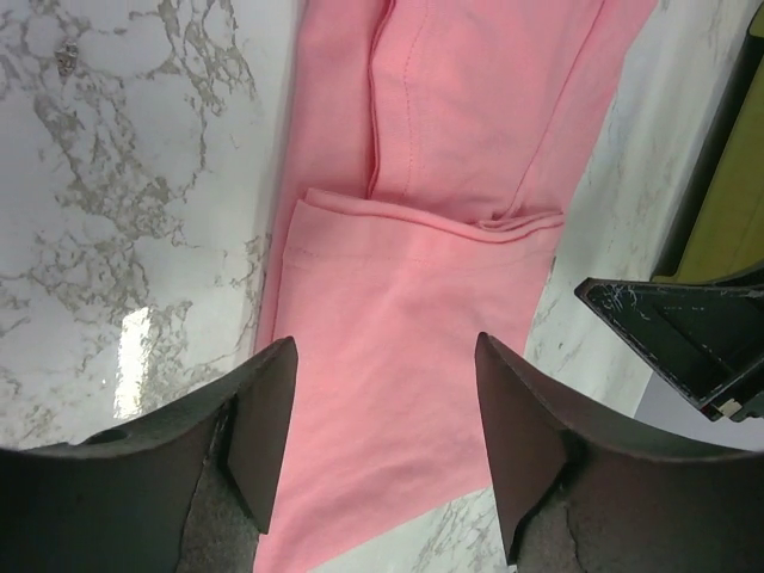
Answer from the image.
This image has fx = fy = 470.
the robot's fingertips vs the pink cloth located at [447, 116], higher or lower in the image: lower
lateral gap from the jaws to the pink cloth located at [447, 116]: right by 0.03 metres
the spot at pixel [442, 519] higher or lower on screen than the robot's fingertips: lower
